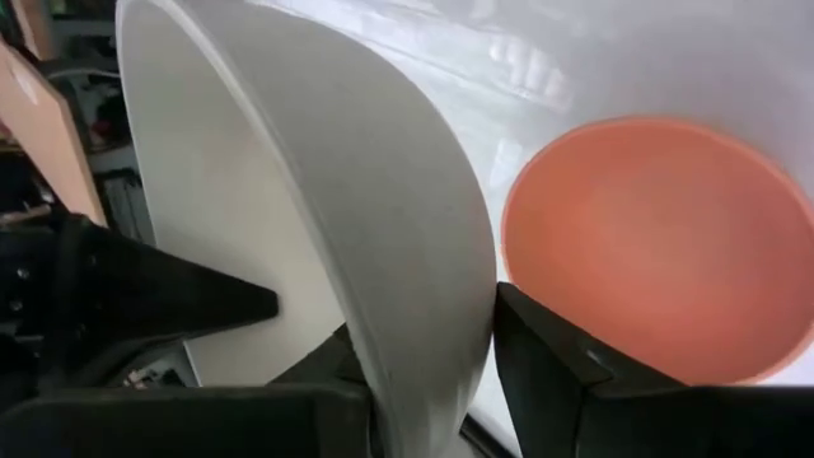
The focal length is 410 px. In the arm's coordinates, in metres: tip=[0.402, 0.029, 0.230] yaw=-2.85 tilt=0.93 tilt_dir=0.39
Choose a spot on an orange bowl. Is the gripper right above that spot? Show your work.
Orange bowl: at (659, 234)
Where the gripper would land: (739, 167)
Error right in the picture ≈ -0.030 m
Error up in the picture ≈ -0.052 m
Picture right, in the arm's axes = (cos(yaw), sin(yaw)) = (cos(-2.85), sin(-2.85)) = (-0.958, -0.287)
Picture up, in the arm's axes = (-sin(yaw), cos(yaw)) = (0.287, -0.958)
Move = error right × picture right + error up × picture up = -0.030 × (-0.958, -0.287) + (-0.052) × (0.287, -0.958) = (0.014, 0.058) m
New position = tip + move = (0.402, 0.029) + (0.014, 0.058) = (0.416, 0.087) m
Distance to move = √(0.014² + 0.058²) = 0.060 m
Lined up (within 0.02 m)? 0.060 ≥ 0.02, so no
